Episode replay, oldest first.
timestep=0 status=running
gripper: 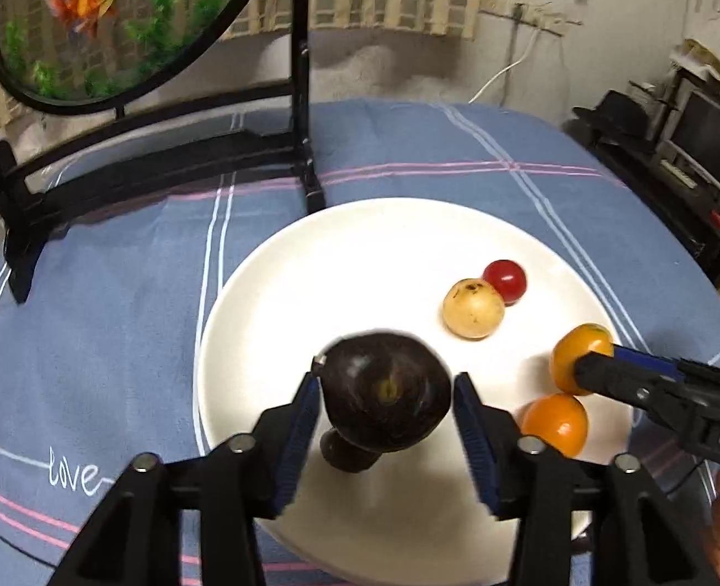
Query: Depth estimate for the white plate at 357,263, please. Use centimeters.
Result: 23.6
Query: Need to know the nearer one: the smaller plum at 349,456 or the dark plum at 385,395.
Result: dark plum
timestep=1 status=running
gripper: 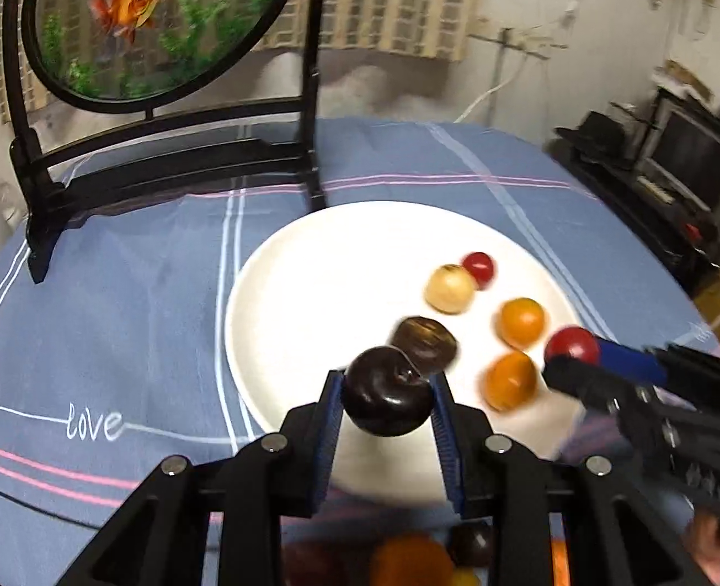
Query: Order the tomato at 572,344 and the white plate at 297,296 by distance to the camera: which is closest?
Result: tomato
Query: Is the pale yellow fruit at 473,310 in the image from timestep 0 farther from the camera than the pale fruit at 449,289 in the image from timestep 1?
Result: Nope
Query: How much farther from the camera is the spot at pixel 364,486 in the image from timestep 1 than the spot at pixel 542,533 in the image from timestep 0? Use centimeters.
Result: 9.7
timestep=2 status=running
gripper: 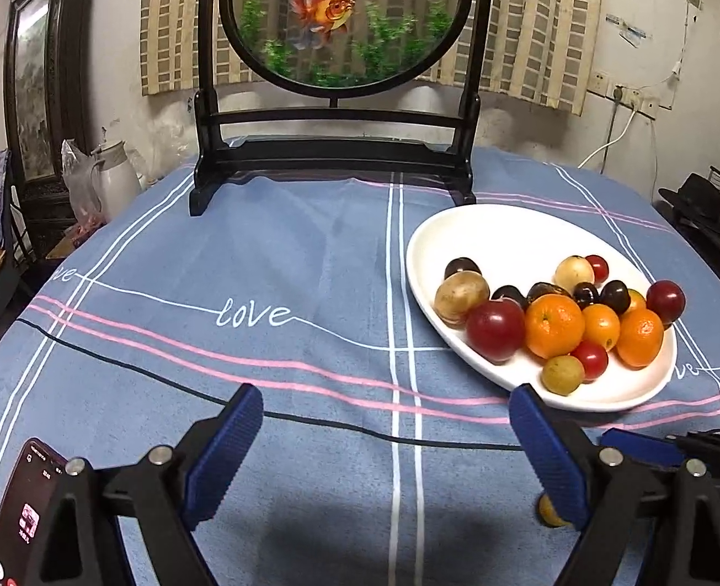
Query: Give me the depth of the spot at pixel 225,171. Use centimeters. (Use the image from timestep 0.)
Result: 29.4
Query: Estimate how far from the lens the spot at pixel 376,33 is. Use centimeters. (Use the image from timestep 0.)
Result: 72.6
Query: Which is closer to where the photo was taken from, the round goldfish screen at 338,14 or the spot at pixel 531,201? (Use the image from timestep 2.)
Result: round goldfish screen at 338,14
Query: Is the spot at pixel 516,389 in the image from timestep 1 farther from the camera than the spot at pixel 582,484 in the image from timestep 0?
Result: Yep
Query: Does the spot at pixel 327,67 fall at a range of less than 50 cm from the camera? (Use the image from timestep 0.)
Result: Nope
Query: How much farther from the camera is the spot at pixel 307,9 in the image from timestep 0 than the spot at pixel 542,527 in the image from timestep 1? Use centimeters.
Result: 15.9
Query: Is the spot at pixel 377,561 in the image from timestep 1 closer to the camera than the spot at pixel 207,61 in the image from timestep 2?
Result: Yep
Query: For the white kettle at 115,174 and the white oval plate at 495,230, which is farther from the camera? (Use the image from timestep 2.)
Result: white kettle
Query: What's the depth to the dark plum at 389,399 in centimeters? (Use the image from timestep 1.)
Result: 10.2
